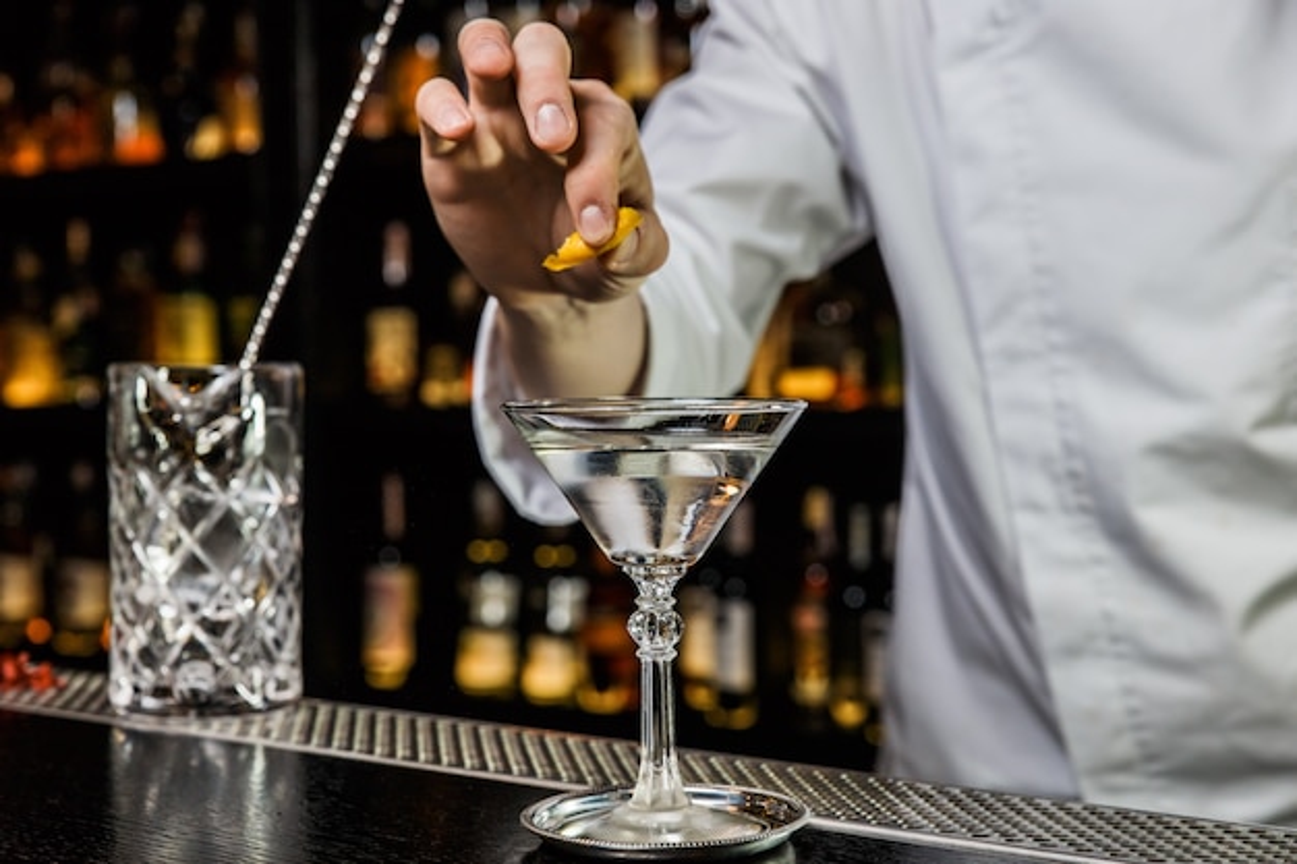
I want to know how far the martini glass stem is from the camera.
99.9 cm
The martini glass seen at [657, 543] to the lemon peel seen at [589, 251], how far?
15.1 cm
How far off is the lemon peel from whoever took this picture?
109.1 cm
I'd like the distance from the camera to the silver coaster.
98.4 cm
